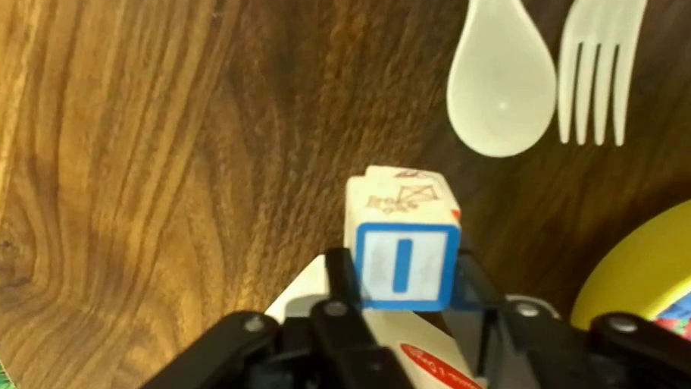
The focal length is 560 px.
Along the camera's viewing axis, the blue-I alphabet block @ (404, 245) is 153 mm out.
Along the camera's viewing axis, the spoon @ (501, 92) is 201 mm out.
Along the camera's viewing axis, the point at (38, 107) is 199 mm out.
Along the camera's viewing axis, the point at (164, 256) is 232 mm out.
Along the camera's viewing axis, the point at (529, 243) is 240 mm out.
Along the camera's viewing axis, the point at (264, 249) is 233 mm out.
